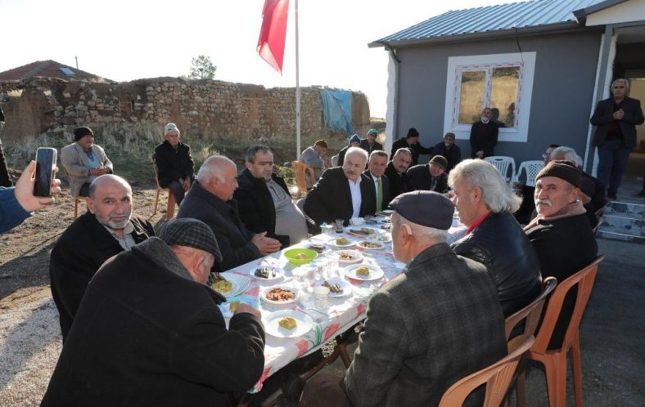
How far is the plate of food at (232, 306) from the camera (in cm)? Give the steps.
Opposite edges: (220, 310), (255, 299)
Physical span ≈ 20.1 cm
Span in pixels = √((255 − 220)² + (310 − 299)²) = 37 px
Focal length ≈ 390 px
Distance = focal length × physical span / span in pixels = 390 × 20.1 / 37 = 211.9 cm
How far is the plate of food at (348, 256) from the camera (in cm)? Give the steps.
Opposite edges: (337, 256), (363, 256)
Physical span ≈ 19.2 cm
Span in pixels = 363 − 337 = 26 px
Distance = focal length × physical span / span in pixels = 390 × 19.2 / 26 = 288.0 cm
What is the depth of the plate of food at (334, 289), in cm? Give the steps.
Opposite edges: (319, 285), (346, 282)
Physical span ≈ 16.3 cm
Span in pixels = √((346 − 319)² + (285 − 282)²) = 27 px
Distance = focal length × physical span / span in pixels = 390 × 16.3 / 27 = 235.4 cm
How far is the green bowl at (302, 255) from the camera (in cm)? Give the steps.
Opposite edges: (283, 255), (317, 255)
Physical span ≈ 25.2 cm
Span in pixels = 317 − 283 = 34 px
Distance = focal length × physical span / span in pixels = 390 × 25.2 / 34 = 289.1 cm
